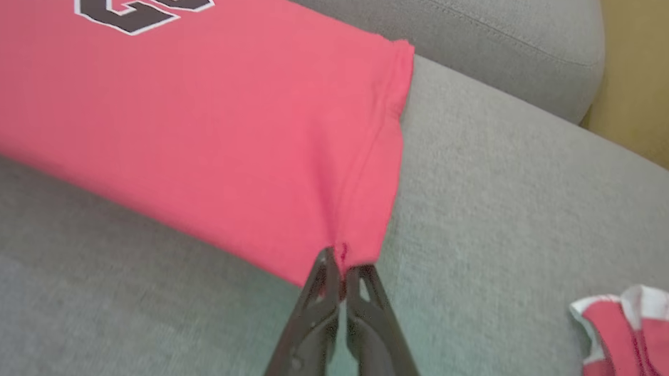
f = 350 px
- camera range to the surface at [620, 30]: 0.483 m
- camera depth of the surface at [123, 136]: 0.137 m
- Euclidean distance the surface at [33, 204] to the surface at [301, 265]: 0.110 m
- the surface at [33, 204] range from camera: 0.136 m
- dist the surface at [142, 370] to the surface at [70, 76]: 0.123 m
